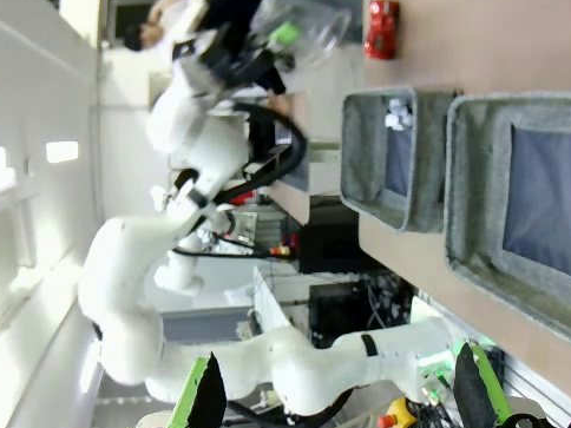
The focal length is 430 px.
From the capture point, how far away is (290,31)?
535 mm

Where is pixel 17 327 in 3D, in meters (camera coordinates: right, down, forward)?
(-1.849, 0.736, 2.514)

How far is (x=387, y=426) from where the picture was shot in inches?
38.99

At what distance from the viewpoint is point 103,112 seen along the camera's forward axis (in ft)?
17.799

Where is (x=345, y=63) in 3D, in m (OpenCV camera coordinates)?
(0.468, -1.218, 3.339)

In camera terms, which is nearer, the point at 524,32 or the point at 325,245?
the point at 524,32

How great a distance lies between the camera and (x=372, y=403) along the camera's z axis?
9.123 ft

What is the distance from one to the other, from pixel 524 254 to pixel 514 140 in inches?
5.56

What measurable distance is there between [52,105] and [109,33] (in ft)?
7.545

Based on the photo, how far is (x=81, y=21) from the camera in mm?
4899

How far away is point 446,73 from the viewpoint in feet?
2.074

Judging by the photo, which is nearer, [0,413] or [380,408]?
[0,413]

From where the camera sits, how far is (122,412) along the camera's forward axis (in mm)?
3550

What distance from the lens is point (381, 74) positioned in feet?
2.810

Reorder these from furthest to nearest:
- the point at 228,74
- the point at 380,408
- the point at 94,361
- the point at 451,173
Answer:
the point at 94,361 → the point at 380,408 → the point at 228,74 → the point at 451,173

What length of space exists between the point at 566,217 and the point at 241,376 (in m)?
0.636

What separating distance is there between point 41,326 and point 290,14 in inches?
129.50

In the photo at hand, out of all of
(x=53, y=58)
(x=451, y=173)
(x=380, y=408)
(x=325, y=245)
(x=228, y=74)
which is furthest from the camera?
(x=53, y=58)

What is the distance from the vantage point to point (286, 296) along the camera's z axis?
9.787 feet

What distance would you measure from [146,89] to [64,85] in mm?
1757

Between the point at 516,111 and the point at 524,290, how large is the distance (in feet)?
0.711

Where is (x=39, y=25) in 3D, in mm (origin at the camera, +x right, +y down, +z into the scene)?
(-2066, -1621, 3016)
